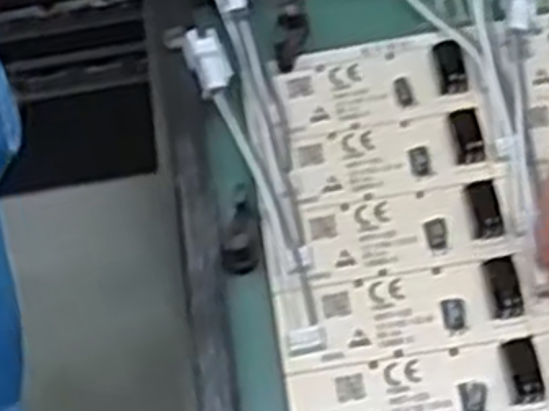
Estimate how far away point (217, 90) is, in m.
0.290
